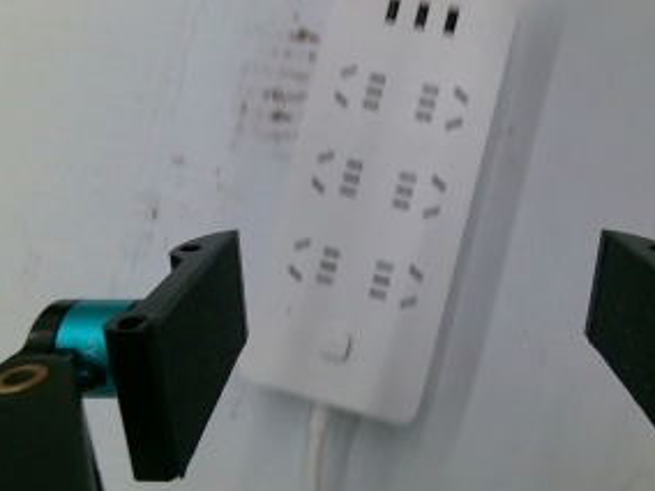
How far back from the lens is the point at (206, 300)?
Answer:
Approx. 3.6 in
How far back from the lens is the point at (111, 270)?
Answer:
Approx. 11.2 in
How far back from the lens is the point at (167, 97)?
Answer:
Approx. 11.3 in
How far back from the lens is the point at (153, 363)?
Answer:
Approx. 2.9 in
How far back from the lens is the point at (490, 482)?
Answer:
Approx. 9.3 in
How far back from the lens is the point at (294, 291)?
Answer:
Approx. 9.2 in
